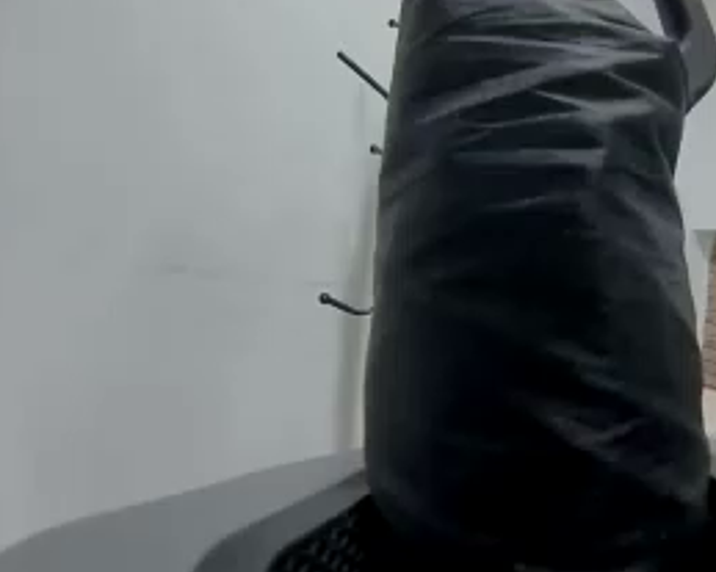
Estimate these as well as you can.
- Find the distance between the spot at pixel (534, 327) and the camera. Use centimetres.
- Roughly 5.9 cm.
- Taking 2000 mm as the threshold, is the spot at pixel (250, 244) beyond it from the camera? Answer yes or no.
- No
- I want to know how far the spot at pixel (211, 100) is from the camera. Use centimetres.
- Somewhere near 105.6 cm.
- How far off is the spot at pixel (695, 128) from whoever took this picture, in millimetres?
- Roughly 1432 mm from the viewpoint.
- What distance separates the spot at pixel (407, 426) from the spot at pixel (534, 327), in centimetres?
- It's about 2.8 cm.
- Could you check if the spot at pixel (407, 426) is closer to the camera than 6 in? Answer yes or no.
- Yes
